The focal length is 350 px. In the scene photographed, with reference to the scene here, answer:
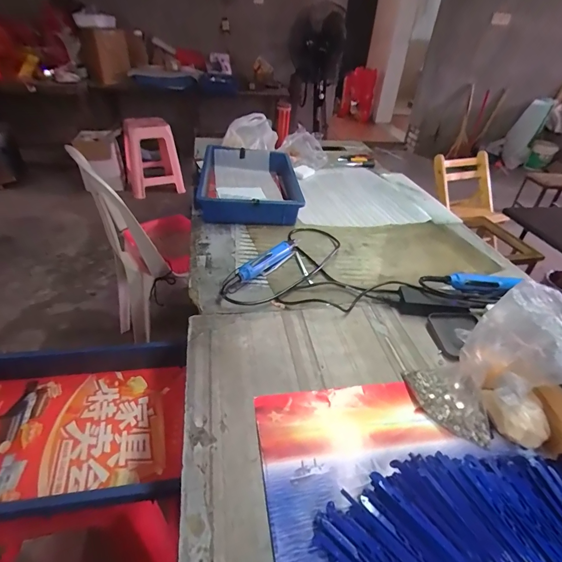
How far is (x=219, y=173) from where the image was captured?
50.07 inches

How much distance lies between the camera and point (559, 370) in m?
0.423

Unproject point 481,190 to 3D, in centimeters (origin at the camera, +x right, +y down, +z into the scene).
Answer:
(124.1, -55.8, 216.3)

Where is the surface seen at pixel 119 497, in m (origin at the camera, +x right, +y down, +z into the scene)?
(-0.234, 0.315, 0.509)

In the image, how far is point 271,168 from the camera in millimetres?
1311

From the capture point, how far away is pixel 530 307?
0.440 metres

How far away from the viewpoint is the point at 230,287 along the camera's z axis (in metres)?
0.727

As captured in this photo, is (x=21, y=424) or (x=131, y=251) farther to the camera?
(x=131, y=251)

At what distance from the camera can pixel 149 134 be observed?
2313 millimetres

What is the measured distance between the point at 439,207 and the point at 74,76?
90.71 inches

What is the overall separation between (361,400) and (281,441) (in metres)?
0.145

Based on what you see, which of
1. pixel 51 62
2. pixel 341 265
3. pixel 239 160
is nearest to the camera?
pixel 341 265

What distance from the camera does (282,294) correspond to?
728 millimetres

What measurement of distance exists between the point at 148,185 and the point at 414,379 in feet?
8.297

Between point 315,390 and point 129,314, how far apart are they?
973 millimetres

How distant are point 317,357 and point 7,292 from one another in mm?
1617

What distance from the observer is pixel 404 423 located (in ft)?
1.702

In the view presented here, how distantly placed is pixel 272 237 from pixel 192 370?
0.459m

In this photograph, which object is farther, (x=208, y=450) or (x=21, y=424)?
(x=21, y=424)

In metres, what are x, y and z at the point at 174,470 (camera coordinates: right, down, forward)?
(-0.180, 0.318, 0.587)

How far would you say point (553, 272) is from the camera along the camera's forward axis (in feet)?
5.889

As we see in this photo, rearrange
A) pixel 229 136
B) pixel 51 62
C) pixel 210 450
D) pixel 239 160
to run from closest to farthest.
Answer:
pixel 210 450 → pixel 239 160 → pixel 229 136 → pixel 51 62
